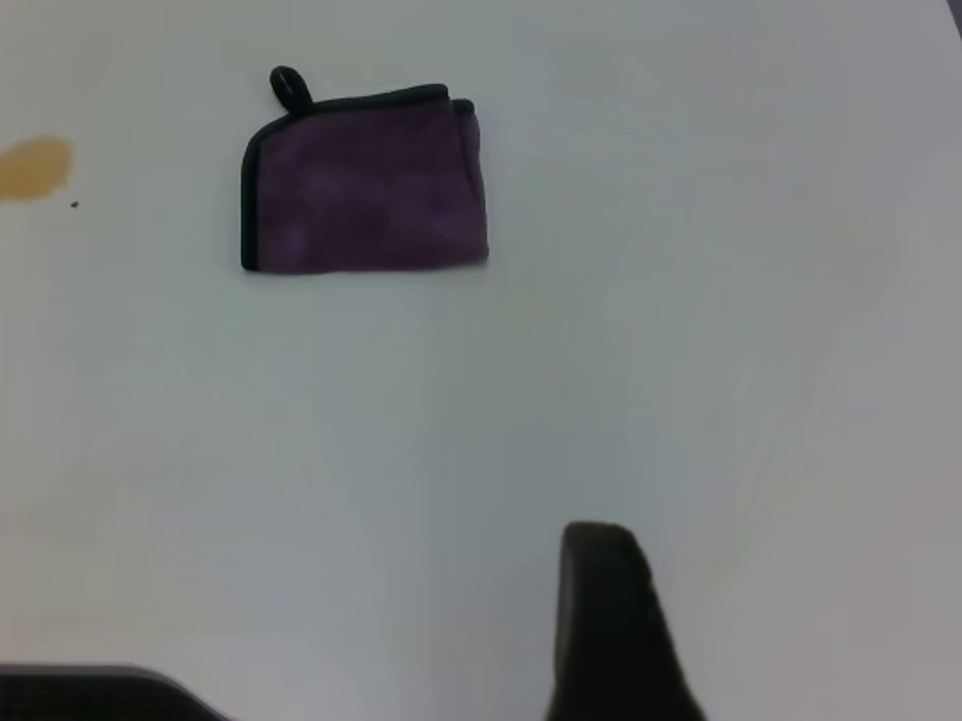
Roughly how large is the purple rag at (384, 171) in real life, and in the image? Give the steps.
Physical size ≈ 12.6 cm
Opposite edges: (243, 171), (479, 171)
Size in pixels = 479 − 243 = 236 px
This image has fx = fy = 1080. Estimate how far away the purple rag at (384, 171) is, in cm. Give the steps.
Depth = focal length × physical size / size in pixels = 1080 × 12.6 / 236 = 57.7 cm
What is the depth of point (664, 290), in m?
0.552
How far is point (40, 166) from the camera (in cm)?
59.8
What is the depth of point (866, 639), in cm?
45.7
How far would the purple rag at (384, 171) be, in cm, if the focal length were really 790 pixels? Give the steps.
Depth = focal length × physical size / size in pixels = 790 × 12.6 / 236 = 42.2 cm
